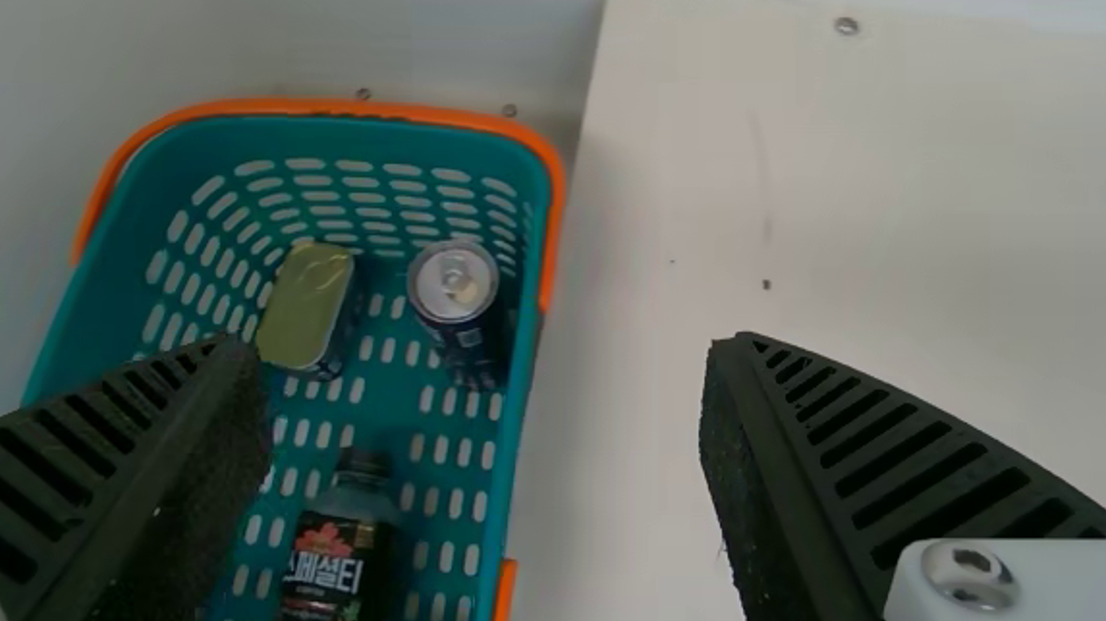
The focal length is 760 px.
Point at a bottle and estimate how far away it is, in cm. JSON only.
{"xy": [334, 579], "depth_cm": 46.6}
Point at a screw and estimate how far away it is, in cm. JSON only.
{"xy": [966, 573], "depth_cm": 6.5}
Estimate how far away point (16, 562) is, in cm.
7.4
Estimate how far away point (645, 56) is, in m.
0.519
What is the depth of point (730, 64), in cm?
51.2
